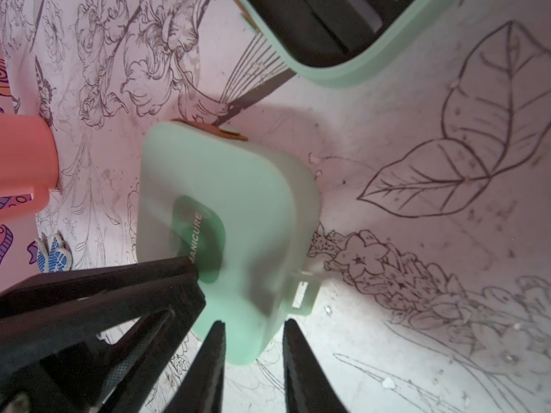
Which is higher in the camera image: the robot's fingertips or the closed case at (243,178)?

the closed case at (243,178)

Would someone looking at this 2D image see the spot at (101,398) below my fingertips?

yes

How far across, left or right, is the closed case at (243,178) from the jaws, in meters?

left: 0.006

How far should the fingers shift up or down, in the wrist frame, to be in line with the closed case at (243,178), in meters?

up: 0.051

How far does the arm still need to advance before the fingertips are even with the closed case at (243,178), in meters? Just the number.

0.032

